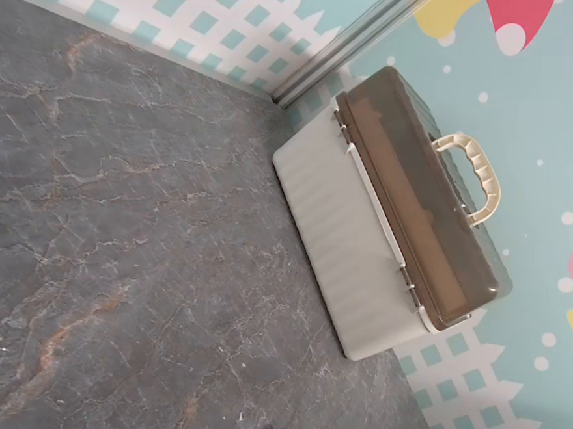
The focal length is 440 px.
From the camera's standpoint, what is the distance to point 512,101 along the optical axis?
0.64 m

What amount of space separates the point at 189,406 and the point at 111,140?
238mm

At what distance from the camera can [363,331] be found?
1.776ft

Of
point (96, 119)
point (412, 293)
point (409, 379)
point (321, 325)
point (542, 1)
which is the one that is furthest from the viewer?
point (409, 379)

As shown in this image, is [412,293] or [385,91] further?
[385,91]

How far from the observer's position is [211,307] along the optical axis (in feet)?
1.40

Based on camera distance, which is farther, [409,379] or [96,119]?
[409,379]

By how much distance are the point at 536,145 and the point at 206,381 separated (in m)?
0.56

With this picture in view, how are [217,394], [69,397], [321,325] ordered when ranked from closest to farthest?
[69,397] < [217,394] < [321,325]

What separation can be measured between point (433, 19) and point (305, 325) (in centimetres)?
50.8

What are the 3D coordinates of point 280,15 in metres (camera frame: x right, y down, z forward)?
(-0.003, -0.271, 0.670)

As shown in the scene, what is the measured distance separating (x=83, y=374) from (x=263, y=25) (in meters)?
0.53

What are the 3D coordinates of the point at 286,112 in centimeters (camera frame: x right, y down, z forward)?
(0.6, -17.0, 81.1)

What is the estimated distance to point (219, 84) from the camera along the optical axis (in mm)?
654

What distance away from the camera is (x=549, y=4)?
24.20 inches

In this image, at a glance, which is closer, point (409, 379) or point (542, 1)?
point (542, 1)

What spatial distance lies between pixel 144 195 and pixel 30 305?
151 millimetres

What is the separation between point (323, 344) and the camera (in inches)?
21.28

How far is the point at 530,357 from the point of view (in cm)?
61.9

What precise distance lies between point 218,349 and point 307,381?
0.13 m

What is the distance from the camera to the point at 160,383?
34.3 cm

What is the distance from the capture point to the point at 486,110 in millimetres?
662

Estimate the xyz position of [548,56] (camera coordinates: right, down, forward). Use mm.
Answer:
(386, -217, 614)
